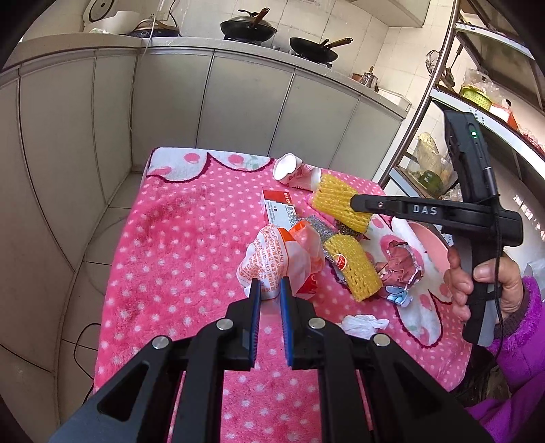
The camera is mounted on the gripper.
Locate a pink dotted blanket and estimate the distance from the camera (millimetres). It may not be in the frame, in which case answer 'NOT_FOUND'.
(177, 238), 218 mm
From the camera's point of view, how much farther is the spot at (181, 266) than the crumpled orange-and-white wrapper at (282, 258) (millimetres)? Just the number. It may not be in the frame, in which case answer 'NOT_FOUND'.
70
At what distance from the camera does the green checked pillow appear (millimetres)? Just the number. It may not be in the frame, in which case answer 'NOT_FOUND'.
NOT_FOUND
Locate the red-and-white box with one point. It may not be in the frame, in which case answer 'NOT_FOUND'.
(278, 208)
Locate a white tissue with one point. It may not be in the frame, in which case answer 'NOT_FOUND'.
(364, 323)
